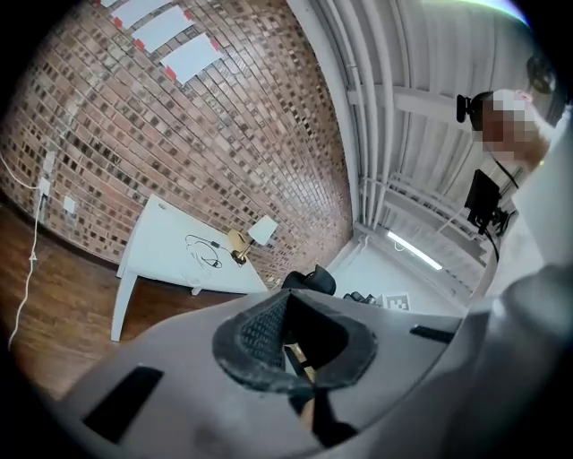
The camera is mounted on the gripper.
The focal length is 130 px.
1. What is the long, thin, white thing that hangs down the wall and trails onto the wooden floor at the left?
It is a white power cord.
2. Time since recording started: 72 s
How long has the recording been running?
72 s
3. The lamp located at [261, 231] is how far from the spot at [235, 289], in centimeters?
Approx. 40.6 cm
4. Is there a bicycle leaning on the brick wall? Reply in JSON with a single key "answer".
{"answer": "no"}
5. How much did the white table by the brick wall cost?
Can't tell from the photo.
